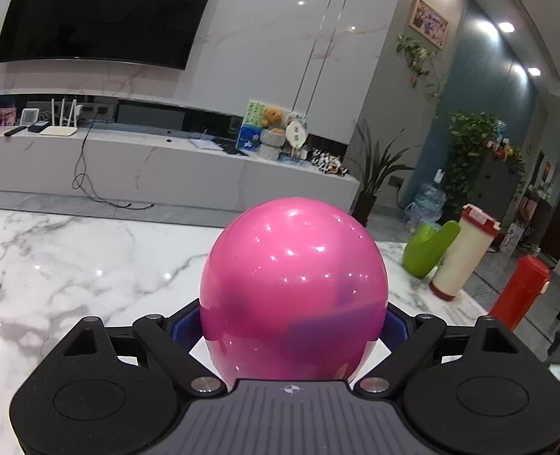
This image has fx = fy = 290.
| nearer of pixel (479, 214) and pixel (281, 152) | Pixel (479, 214). |
| d(pixel (479, 214), pixel (243, 249)) | 52 centimetres. |
| closer one (pixel (487, 355), pixel (464, 75)) | Pixel (487, 355). |
| true distance pixel (112, 159) to pixel (464, 75) | 277 centimetres. |
| estimated depth of pixel (112, 159) | 120 centimetres. |
| est. distance pixel (281, 152) to pixel (422, 363) | 168 centimetres. |
| depth order pixel (422, 363) vs pixel (243, 249) - farther | Pixel (243, 249). |
